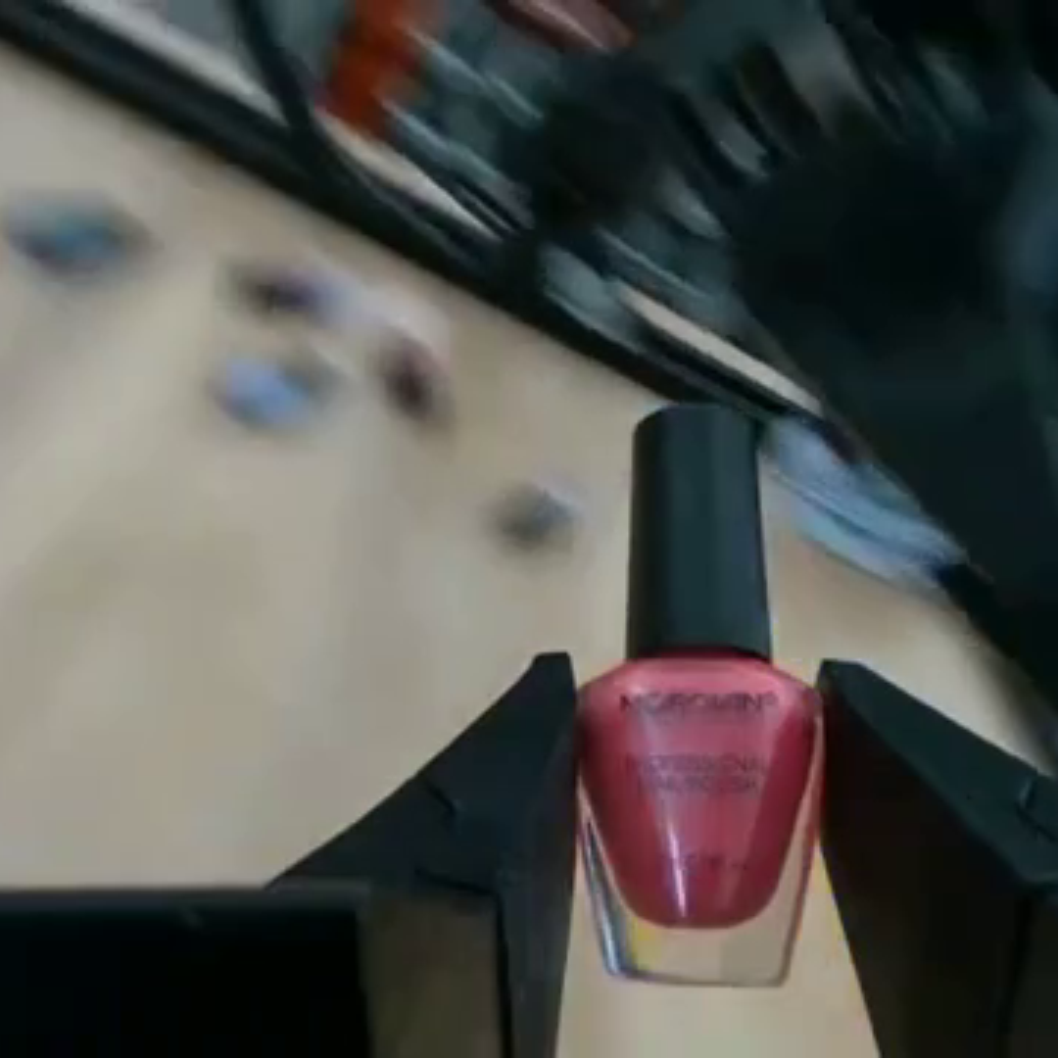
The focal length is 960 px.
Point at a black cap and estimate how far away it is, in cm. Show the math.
Position in the image: (697, 530)
Edges: (630, 530), (762, 530)
Apparent size = 762 - 630 = 132 px
Real size ≈ 1.5 cm
Distance = focal length × real size / apparent size = 960 × 1.5 / 132 = 10.9 cm
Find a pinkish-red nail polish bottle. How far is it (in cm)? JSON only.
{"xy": [700, 780], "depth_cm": 8.9}
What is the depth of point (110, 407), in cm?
35.3
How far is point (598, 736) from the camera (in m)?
0.094
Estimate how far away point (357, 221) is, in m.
0.588
